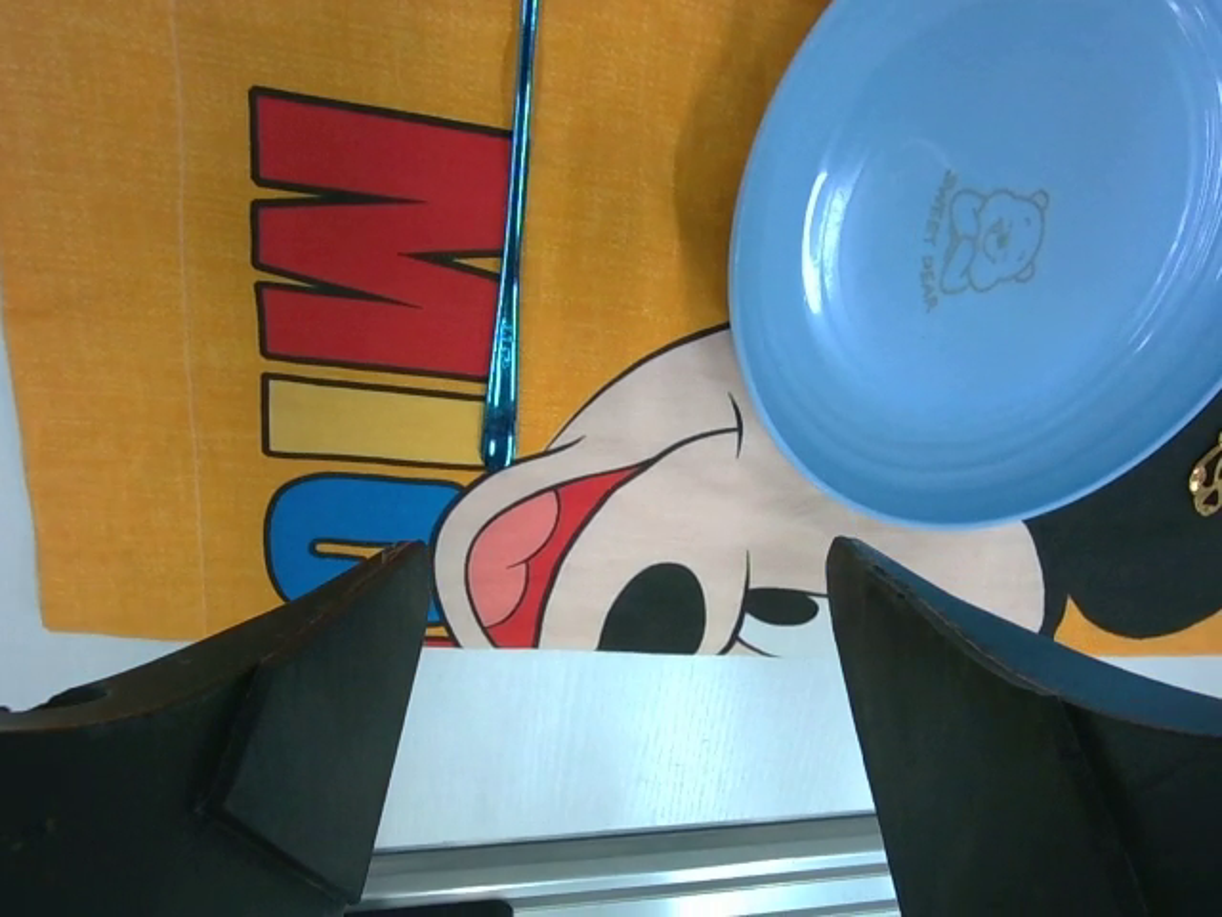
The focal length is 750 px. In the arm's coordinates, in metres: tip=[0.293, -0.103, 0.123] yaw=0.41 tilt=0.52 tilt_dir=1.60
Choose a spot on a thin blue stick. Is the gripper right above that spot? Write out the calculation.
Thin blue stick: pixel (499, 440)
Going straight down, the gripper lands at: (561, 397)
Error right in the picture ~ -0.021 m
Error up in the picture ~ -0.014 m
Picture right, in the arm's axes = (cos(yaw), sin(yaw)) = (cos(0.41), sin(0.41)) = (0.917, 0.399)
Picture up, in the arm's axes = (-sin(yaw), cos(yaw)) = (-0.399, 0.917)
Move = error right * picture right + error up * picture up = -0.021 * (0.917, 0.399) + (-0.014) * (-0.399, 0.917) = (-0.014, -0.021) m
Goal = tip + move = (0.293, -0.103) + (-0.014, -0.021) = (0.279, -0.124) m
Distance to move = sqrt((-0.014)**2 + (-0.021)**2) = 0.025 m
Lined up (within 0.02 m)? 0.025 >= 0.02, so no
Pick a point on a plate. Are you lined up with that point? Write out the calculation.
Plate: pixel (978, 258)
Going straight down, the gripper lands at: (561, 397)
Error right in the picture ~ 0.141 m
Error up in the picture ~ 0.041 m
Picture right, in the arm's axes = (cos(yaw), sin(yaw)) = (cos(0.41), sin(0.41)) = (0.917, 0.399)
Picture up, in the arm's axes = (-sin(yaw), cos(yaw)) = (-0.399, 0.917)
Move = error right * picture right + error up * picture up = 0.141 * (0.917, 0.399) + 0.041 * (-0.399, 0.917) = (0.113, 0.094) m
Goal = tip + move = (0.293, -0.103) + (0.113, 0.094) = (0.406, -0.009) m
Distance to move = sqrt(0.113**2 + 0.094**2) = 0.147 m
Lined up (within 0.02 m)? 0.147 >= 0.02, so no
